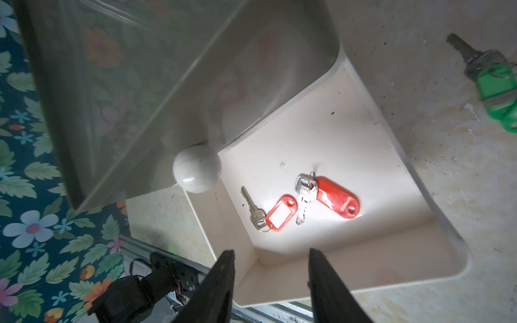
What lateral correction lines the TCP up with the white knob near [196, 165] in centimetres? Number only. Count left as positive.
+4.1
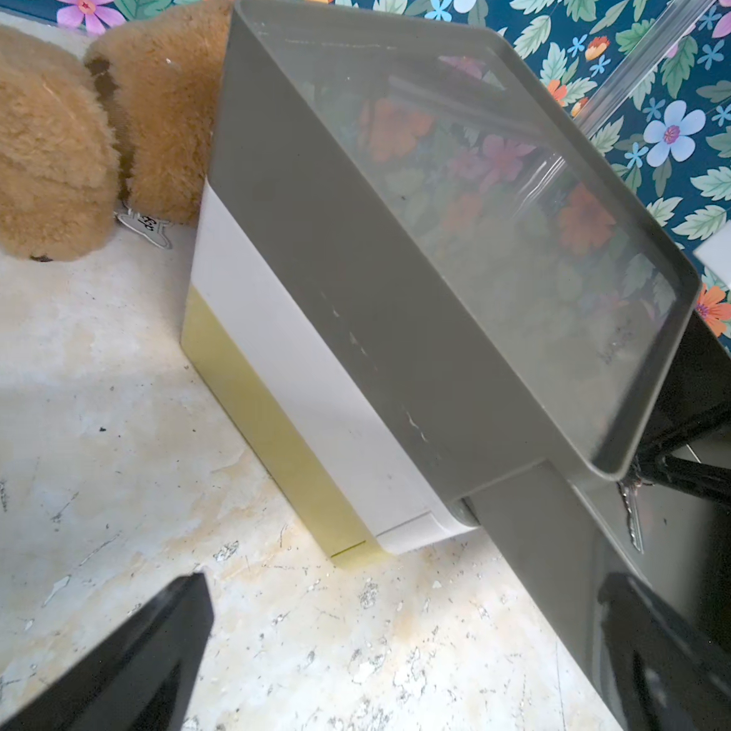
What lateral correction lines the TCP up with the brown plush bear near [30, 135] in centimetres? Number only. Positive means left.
+19.0
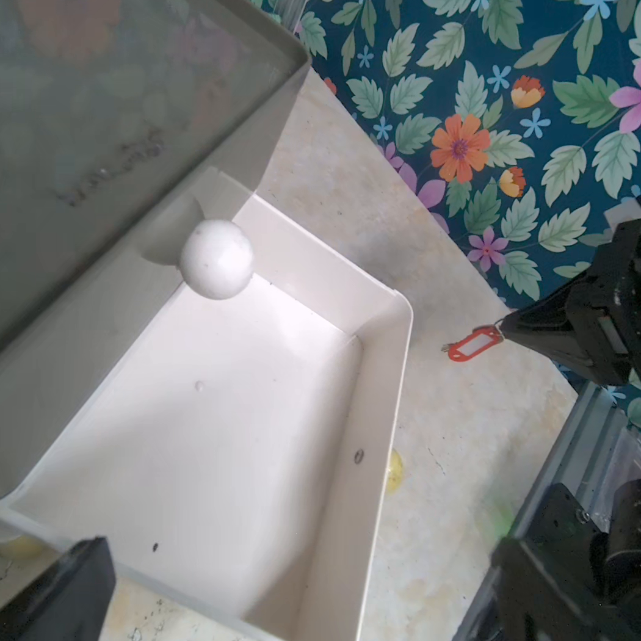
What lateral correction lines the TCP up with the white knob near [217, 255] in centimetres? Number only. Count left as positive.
+3.3
